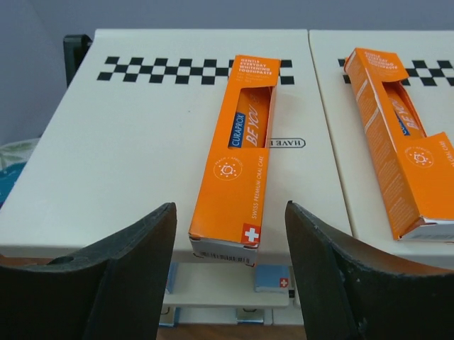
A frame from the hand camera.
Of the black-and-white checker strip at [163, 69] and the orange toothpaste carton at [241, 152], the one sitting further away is the black-and-white checker strip.
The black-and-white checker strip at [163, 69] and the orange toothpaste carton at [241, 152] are 15.3cm apart.
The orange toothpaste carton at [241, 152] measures 3.5cm across.
